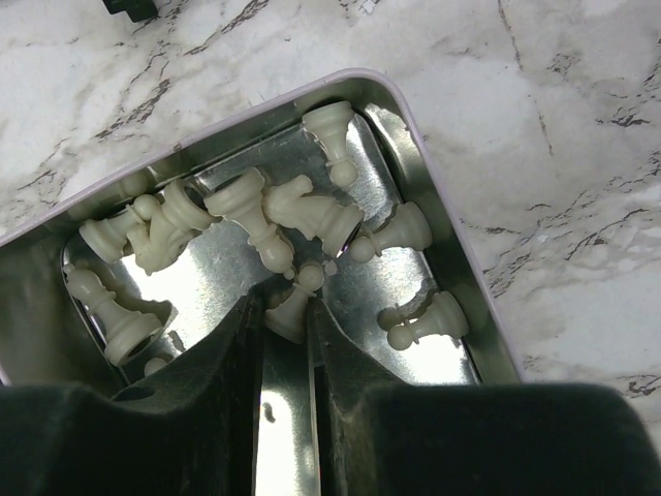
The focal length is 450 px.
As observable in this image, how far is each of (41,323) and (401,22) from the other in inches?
5.64

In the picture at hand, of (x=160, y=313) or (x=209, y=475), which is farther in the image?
(x=160, y=313)

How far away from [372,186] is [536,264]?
64 mm

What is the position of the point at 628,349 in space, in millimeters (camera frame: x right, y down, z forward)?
(105, 36, 164)

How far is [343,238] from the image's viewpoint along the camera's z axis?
0.135 meters

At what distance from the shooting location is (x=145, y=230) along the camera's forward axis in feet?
0.445

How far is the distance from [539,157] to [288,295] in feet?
0.313

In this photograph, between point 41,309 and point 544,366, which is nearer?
point 41,309

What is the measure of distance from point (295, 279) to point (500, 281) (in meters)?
0.070

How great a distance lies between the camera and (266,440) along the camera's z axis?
0.518 ft

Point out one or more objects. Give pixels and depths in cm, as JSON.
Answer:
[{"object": "pale tin", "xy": [16, 310], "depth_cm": 11.3}]

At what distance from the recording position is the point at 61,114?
14.2 cm

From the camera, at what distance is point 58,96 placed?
141 millimetres

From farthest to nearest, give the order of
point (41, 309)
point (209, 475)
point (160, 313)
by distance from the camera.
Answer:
1. point (160, 313)
2. point (41, 309)
3. point (209, 475)

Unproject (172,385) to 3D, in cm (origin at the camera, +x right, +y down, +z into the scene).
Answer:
(-2.7, 2.4, 7.5)

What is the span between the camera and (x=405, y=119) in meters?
0.101

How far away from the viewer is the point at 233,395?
3.15 inches

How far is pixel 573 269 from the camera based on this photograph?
0.159 metres
